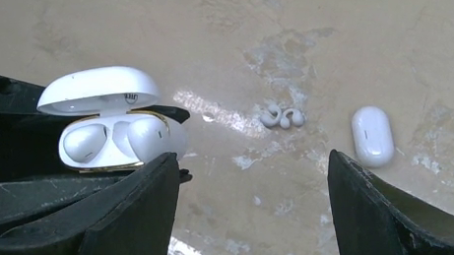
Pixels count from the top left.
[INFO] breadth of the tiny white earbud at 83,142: 0.7 inches
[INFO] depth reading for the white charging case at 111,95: 5.8 inches
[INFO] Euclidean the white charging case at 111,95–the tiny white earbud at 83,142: 1.0 inches
